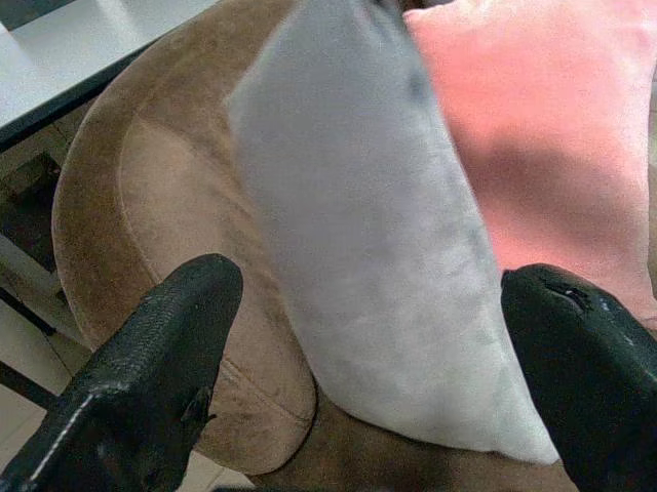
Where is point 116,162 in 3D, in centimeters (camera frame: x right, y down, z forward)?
(-24.3, -9.5, 46.0)

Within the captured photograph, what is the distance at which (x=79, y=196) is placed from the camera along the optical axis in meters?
0.44

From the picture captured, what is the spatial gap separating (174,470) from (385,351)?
0.30 m

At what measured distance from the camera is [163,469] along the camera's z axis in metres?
0.07

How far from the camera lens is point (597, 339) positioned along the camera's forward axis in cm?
6.9

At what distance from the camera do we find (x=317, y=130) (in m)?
0.31

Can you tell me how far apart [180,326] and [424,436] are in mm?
382

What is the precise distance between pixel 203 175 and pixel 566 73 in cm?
42.5

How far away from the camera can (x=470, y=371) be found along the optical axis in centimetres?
35.4

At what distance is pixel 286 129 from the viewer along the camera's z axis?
1.065ft

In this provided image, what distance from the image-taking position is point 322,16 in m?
0.29

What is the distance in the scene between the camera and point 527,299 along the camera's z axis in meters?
0.09

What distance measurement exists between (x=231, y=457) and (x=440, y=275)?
0.904 feet

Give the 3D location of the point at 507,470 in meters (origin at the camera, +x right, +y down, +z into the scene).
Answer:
(0.181, 0.234, 0.434)

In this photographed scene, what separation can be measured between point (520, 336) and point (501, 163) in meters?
0.41

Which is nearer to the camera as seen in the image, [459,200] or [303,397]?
[459,200]

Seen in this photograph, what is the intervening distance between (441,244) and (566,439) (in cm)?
25.2

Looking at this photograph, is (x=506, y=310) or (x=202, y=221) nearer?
(x=506, y=310)

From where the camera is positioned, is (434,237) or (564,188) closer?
(434,237)

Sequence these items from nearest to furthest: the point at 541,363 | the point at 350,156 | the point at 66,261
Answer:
1. the point at 541,363
2. the point at 350,156
3. the point at 66,261

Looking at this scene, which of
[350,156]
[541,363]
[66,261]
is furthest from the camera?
[66,261]

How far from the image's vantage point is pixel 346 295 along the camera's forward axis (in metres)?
0.35

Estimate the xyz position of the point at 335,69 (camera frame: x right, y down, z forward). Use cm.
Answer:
(0.0, -12.6, 29.4)
